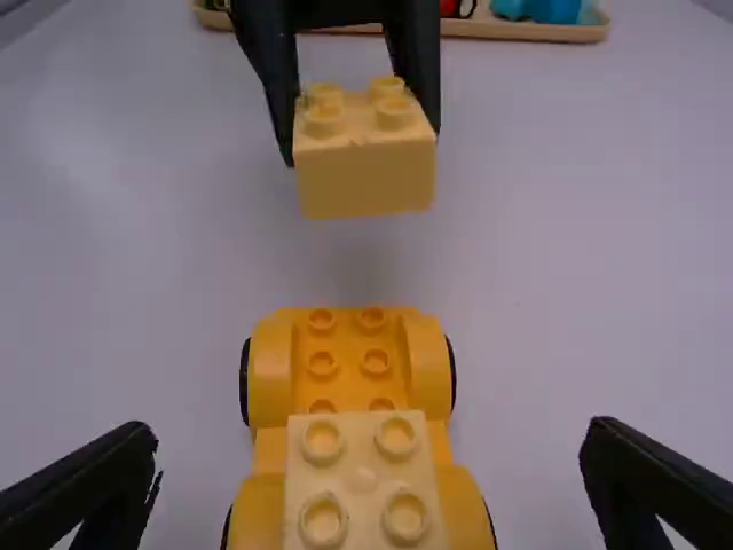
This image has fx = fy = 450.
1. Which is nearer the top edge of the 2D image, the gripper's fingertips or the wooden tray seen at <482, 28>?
The wooden tray seen at <482, 28>.
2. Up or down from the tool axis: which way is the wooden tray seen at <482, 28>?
Up.
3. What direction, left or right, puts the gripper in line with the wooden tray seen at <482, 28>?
Right.
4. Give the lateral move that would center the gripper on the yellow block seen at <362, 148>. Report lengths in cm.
0.2 centimetres to the left.
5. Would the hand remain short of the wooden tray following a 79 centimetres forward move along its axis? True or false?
False.
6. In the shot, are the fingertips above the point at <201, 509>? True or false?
True.
